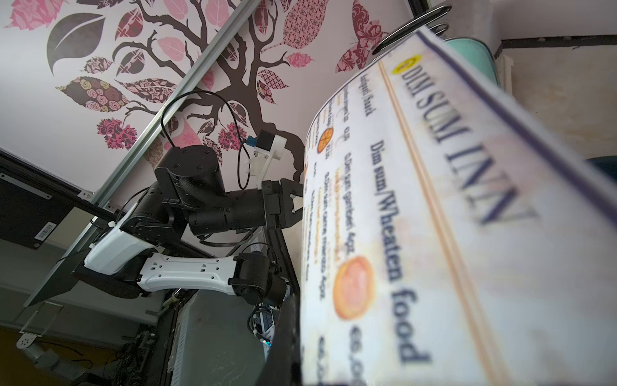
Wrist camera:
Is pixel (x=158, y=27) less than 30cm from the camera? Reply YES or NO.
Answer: NO
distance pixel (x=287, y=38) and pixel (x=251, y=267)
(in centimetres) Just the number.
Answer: 55
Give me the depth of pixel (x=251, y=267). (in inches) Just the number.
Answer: 18
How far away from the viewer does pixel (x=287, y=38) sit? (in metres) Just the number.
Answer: 0.58
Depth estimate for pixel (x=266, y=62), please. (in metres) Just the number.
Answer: 0.59
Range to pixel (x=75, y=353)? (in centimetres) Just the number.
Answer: 224
